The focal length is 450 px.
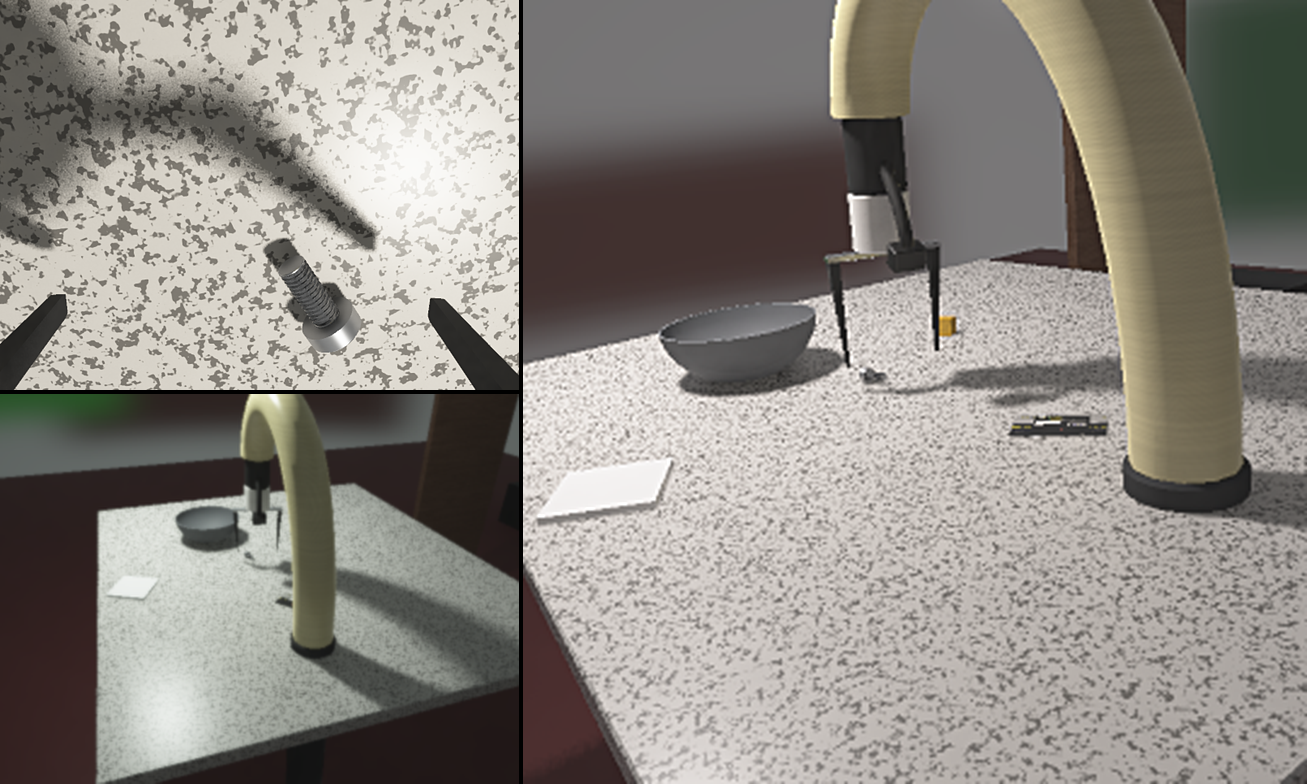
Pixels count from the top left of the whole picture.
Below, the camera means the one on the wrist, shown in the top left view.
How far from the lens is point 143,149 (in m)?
0.139

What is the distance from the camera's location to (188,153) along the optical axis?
0.140 meters

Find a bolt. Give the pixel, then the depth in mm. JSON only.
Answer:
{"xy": [321, 310], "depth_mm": 144}

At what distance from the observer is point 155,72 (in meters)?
0.132

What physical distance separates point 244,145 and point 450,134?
0.211 feet

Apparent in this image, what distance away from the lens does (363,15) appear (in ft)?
0.420

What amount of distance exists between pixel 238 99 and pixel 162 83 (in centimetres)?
2.3

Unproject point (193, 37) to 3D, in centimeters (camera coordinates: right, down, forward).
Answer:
(-1.9, -4.5, 12.9)

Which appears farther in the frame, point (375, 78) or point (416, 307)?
point (416, 307)

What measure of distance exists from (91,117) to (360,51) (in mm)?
82

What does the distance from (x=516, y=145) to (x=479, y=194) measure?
19 millimetres

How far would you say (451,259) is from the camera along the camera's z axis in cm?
15.4

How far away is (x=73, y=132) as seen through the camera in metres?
0.137

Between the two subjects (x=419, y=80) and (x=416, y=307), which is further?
(x=416, y=307)

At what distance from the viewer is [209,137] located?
0.454 ft

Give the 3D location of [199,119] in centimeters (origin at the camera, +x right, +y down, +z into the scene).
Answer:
(-1.8, -2.3, 13.7)

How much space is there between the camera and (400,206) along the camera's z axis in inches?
5.81
